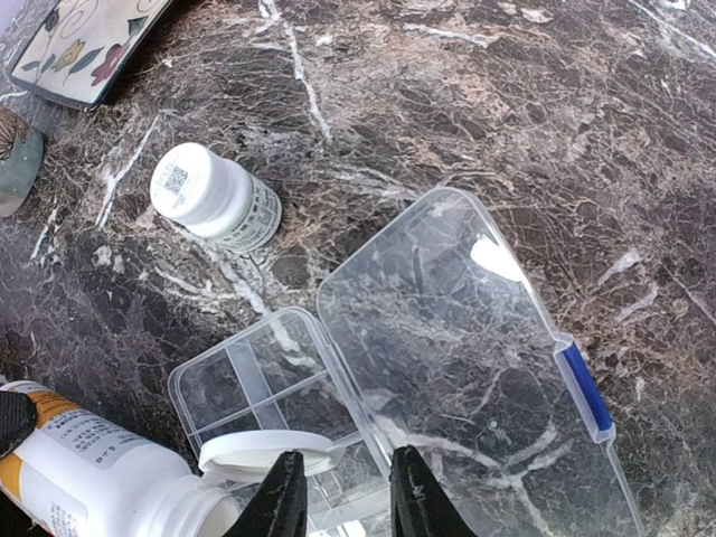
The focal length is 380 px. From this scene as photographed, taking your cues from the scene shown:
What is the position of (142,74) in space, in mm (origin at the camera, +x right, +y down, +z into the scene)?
(-130, -123, 197)

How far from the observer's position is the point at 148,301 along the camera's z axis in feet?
0.54

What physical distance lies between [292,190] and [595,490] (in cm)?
17.2

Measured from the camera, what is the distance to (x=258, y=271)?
0.502 feet

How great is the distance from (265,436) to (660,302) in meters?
0.15

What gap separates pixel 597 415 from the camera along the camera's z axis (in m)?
0.07

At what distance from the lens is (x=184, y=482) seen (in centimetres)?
9.4

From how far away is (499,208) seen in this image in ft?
0.45

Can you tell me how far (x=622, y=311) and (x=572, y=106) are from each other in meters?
0.09

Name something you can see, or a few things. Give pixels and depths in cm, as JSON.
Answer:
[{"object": "white cap", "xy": [263, 448], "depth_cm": 9.0}, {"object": "box", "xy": [263, 382], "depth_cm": 14.4}]

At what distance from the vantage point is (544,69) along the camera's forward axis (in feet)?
0.47

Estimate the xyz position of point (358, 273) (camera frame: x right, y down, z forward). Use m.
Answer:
(0.004, 0.002, 0.143)

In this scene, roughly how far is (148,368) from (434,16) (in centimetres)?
21.8

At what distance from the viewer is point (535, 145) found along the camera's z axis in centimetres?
13.7

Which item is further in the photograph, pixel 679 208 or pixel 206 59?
pixel 206 59

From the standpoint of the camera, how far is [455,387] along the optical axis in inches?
5.05

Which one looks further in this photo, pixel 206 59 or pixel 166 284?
pixel 206 59
